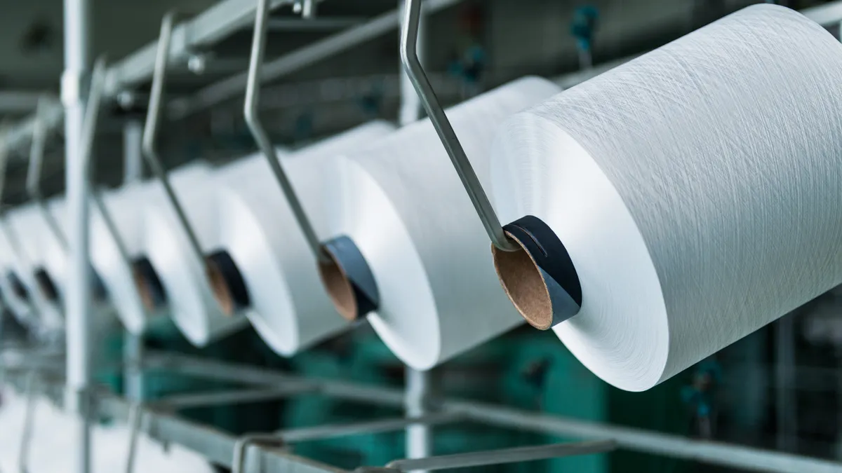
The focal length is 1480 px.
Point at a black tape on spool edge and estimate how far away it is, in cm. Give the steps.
Position in the image: (549, 267)
Edge pixels: (526, 216), (571, 317)
Size in pixels = sqrt((571 - 526)^2 + (317 - 216)^2) = 111 px
True size: about 7.1 cm
Distance from the camera = focal length * true size / size in pixels = 1480 * 7.1 / 111 = 94.7 cm
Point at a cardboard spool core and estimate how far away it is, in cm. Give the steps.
Position in the image: (523, 284)
Edge pixels: (506, 232), (547, 329)
Size in pixels = sqrt((547 - 506)^2 + (329 - 232)^2) = 105 px
True size: about 6.9 cm
Distance from the camera = focal length * true size / size in pixels = 1480 * 6.9 / 105 = 97.3 cm
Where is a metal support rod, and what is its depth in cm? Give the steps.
Position in the image: (152, 133)
Edge pixels: (165, 15), (201, 262)
Size in pixels = sqrt((201 - 165)^2 + (262 - 15)^2) = 250 px
True size: about 24.3 cm
Distance from the camera = focal length * true size / size in pixels = 1480 * 24.3 / 250 = 143.9 cm
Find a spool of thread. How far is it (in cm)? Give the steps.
Position in the image: (426, 231)
Edge pixels: (408, 363), (449, 110)
Size in pixels = sqrt((449 - 408)^2 + (363 - 110)^2) = 256 px
True size: about 19.2 cm
Distance from the camera = focal length * true size / size in pixels = 1480 * 19.2 / 256 = 111.0 cm
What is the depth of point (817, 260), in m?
0.939
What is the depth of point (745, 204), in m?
0.899
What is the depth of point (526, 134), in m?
0.968
